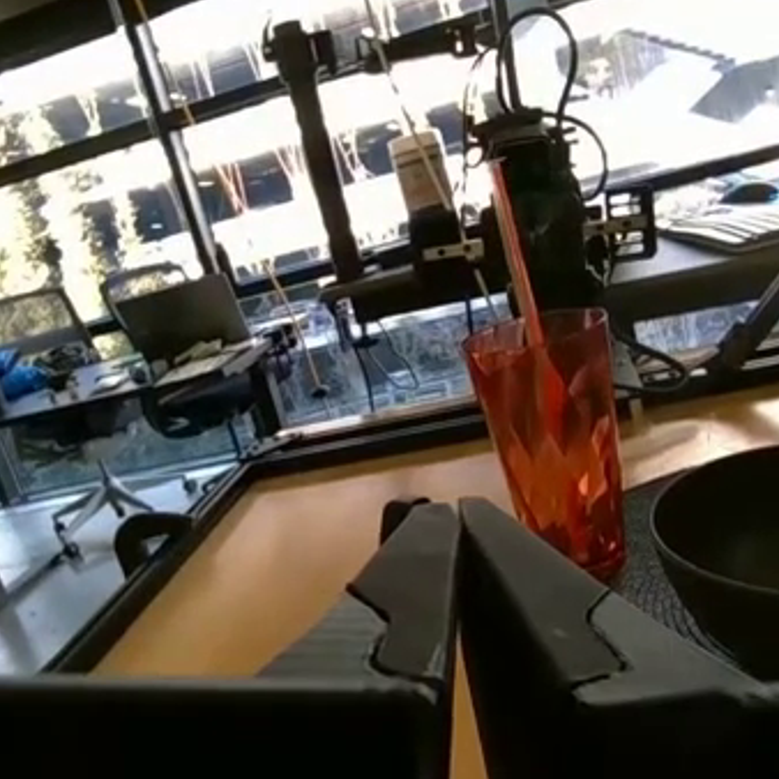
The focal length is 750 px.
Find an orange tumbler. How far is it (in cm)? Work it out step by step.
Location: (545, 383)
Endpoints: (498, 452), (615, 442)
Apparent span = √((615 − 498)² + (452 − 442)²) = 117 px
Real span ≈ 7.2 cm
Distance from the camera = focal length × real span / apparent span = 750 × 7.2 / 117 = 46.2 cm
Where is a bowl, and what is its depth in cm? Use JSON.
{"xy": [738, 517], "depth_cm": 40.8}
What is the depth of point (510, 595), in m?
0.076
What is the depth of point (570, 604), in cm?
7.0
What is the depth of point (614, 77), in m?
3.050
